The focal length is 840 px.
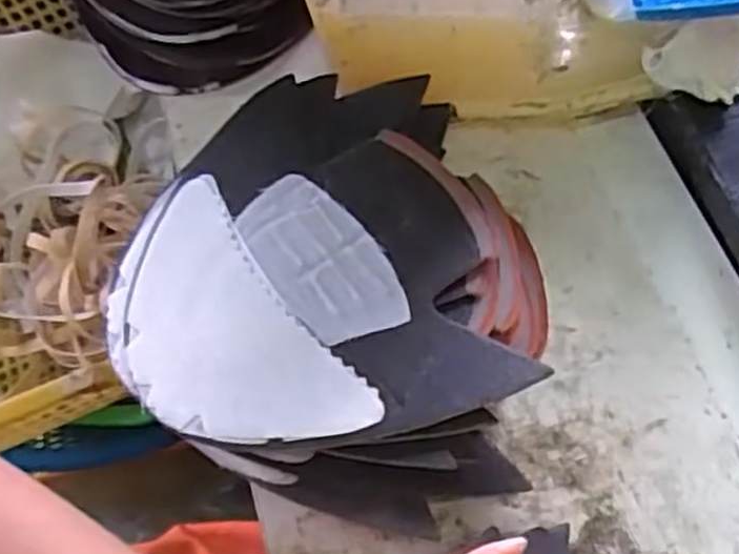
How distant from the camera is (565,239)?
0.438 m

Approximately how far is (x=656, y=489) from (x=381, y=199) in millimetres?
182

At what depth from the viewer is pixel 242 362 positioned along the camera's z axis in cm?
36.5

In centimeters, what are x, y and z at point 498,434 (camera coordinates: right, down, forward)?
(5.9, 7.4, 38.8)

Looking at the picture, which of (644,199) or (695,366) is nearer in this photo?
(695,366)

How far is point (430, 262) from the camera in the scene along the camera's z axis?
387 mm

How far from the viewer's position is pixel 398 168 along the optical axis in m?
0.416

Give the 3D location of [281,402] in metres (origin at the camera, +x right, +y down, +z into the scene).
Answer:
(-0.038, 0.054, 0.353)

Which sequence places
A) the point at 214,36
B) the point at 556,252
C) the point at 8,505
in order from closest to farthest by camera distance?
the point at 8,505 < the point at 556,252 < the point at 214,36

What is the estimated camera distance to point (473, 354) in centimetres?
36.2

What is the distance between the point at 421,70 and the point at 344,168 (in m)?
0.069

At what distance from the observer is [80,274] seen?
679 mm

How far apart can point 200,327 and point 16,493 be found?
0.337 ft

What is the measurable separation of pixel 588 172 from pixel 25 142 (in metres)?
0.598

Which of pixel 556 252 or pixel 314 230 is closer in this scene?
pixel 314 230

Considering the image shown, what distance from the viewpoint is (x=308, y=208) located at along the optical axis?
399mm

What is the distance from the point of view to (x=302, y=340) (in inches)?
14.44

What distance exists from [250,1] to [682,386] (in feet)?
1.021

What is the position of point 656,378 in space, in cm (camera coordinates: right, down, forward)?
(13.5, 4.9, 39.7)

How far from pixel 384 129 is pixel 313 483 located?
17.8cm

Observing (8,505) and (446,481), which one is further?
(446,481)

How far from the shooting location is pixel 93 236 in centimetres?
69.9

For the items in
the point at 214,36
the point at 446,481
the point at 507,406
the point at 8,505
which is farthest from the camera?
the point at 214,36
